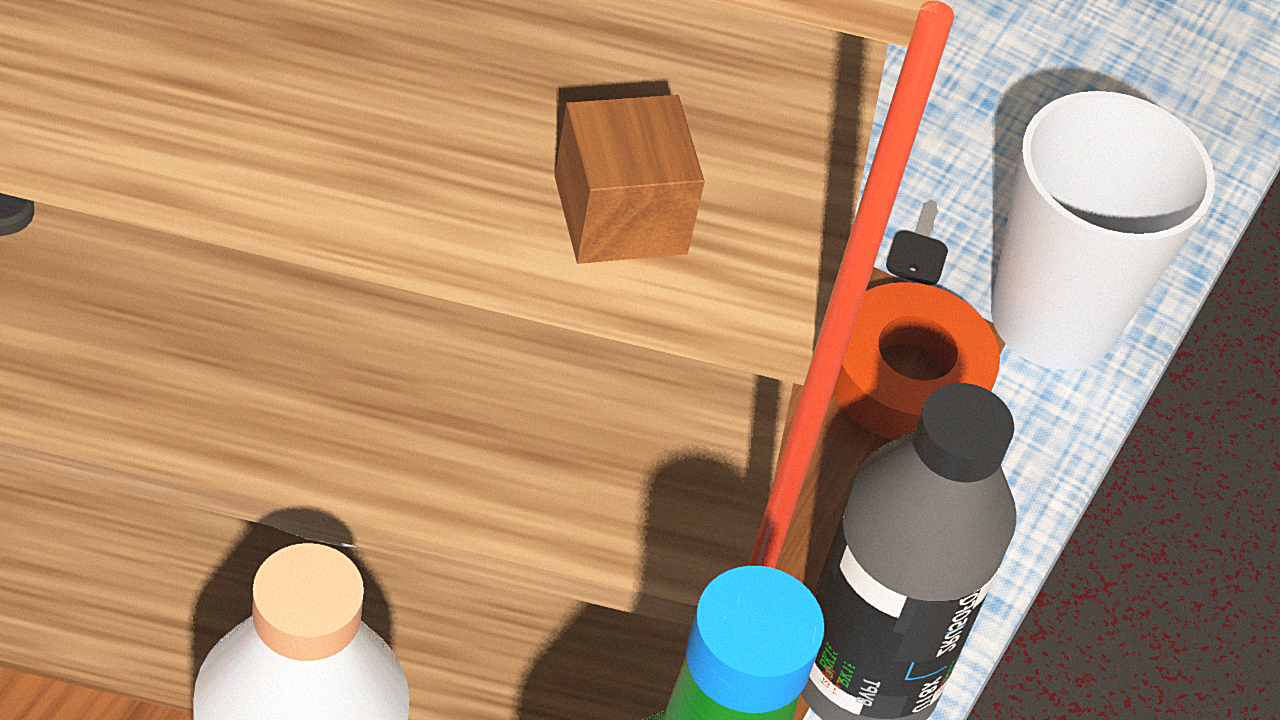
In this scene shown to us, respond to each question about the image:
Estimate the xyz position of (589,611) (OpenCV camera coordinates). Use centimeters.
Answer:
(-1.8, 9.1, 93.7)

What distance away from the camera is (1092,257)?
98.0 cm

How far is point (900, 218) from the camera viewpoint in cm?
108.8

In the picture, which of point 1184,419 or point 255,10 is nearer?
point 255,10

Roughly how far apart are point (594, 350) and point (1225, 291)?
4.878 feet

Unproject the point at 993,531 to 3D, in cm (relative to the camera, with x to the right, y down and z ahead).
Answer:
(11.6, 5.6, 84.8)

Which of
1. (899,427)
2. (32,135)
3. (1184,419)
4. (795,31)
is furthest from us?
(1184,419)

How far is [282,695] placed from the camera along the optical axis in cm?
72.3

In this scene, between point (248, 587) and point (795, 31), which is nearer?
point (795, 31)

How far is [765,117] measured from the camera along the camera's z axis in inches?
28.98

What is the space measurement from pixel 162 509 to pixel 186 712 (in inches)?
3.08

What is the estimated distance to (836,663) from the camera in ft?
2.98

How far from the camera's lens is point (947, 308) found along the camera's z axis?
103.7 cm

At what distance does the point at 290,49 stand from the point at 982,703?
1.32 metres

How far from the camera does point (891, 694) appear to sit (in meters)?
0.91

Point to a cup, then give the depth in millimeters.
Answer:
(1106,184), 1041 millimeters

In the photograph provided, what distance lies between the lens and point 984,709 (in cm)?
195.2

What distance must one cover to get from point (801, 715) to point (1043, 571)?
119 mm
